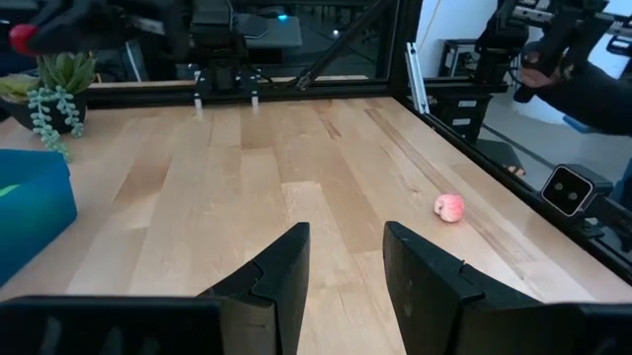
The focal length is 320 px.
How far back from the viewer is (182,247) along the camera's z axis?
0.30 m

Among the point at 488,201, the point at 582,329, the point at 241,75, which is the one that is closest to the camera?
the point at 582,329

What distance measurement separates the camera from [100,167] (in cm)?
41.6

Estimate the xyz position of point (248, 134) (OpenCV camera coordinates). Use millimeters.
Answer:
(-114, -75, 515)

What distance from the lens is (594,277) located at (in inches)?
11.24

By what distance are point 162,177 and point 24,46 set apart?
177 mm

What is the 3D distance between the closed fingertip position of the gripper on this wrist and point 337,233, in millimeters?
217

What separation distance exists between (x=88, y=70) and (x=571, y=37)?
663 millimetres

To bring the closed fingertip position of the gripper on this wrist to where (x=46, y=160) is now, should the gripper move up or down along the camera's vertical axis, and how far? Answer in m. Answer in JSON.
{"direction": "up", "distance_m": 0.039}

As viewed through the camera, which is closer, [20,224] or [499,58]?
[20,224]

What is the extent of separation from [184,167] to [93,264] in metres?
0.17

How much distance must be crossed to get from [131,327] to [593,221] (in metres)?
0.42

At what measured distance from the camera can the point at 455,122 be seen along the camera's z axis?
2.511ft

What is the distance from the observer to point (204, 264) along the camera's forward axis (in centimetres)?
28.1

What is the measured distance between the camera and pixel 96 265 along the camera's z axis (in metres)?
0.28

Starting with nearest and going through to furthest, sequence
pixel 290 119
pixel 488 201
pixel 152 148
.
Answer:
pixel 488 201
pixel 152 148
pixel 290 119

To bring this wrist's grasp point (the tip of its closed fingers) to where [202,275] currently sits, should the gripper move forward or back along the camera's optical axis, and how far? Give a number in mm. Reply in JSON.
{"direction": "forward", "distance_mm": 162}

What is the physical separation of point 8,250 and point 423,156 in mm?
468

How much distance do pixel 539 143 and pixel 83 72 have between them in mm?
2923

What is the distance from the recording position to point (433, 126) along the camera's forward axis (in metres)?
0.58

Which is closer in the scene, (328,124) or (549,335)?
(549,335)

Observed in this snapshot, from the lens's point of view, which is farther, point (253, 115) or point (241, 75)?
point (241, 75)

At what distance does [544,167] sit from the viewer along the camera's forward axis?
2.19 meters

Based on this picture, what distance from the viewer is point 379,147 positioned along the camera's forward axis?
493 millimetres

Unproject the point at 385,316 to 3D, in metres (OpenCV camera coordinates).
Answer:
(0.051, 0.104, 0.244)

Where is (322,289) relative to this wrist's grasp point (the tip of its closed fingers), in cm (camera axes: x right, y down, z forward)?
(-0.7, 7.1, 15.4)

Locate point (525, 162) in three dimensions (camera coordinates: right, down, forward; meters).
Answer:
(1.461, -0.132, 2.243)
